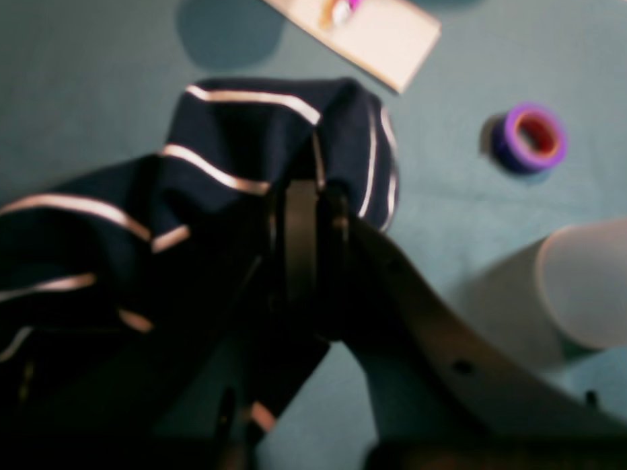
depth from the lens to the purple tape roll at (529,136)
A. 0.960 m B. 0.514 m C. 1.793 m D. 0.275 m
D
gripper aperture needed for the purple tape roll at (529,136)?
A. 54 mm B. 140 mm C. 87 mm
A
